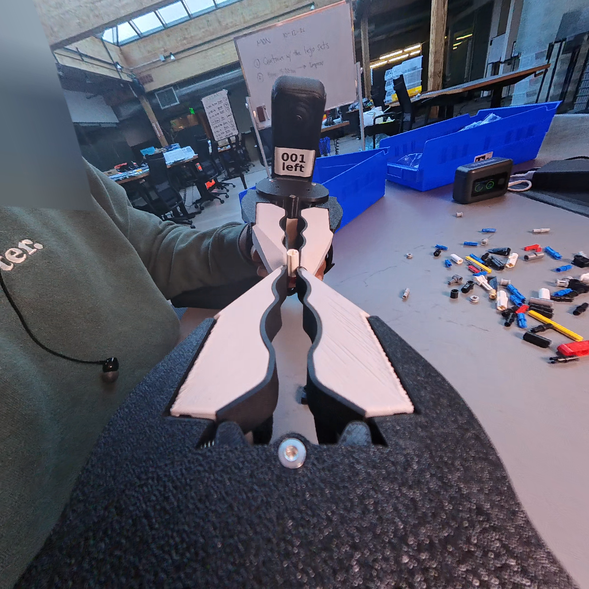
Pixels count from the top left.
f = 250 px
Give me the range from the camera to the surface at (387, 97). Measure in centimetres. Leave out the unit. 486.7
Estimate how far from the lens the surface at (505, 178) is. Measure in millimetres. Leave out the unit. 426
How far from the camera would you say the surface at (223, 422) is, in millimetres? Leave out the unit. 62
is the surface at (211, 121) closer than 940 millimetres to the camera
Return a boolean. false
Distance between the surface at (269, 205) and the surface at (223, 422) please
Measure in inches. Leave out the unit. 7.6
